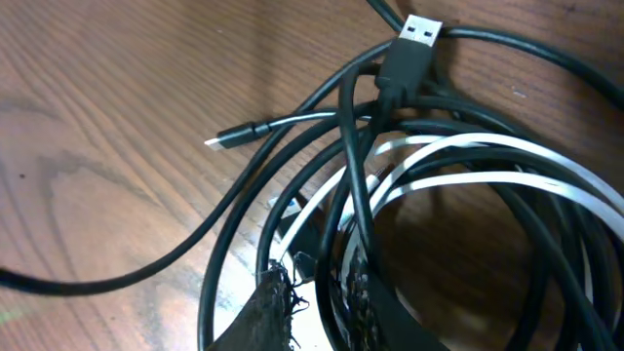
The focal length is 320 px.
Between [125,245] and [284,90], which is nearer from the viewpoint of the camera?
[284,90]

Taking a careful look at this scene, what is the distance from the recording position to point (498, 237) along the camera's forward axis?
115 mm

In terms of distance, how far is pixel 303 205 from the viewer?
14.1 centimetres

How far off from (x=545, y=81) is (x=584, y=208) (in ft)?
0.161

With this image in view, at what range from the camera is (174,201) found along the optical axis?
0.169 metres

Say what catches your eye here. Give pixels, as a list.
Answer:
- silver-tipped black plug (417, 35)

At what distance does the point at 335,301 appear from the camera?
0.388 feet

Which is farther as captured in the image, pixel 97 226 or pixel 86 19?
pixel 86 19

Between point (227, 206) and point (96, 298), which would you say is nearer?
point (227, 206)

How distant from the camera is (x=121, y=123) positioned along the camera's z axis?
0.623 ft

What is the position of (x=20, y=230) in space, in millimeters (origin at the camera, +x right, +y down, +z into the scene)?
(-194, 38, 211)

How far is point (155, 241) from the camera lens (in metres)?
0.170

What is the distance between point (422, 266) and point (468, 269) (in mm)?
16

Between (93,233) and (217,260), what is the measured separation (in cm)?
9.4

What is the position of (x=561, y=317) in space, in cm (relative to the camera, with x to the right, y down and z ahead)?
(8.5, 4.9, 10.6)

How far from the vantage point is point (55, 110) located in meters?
0.213

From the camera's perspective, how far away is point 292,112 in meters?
0.151

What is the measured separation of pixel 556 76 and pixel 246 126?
126 millimetres
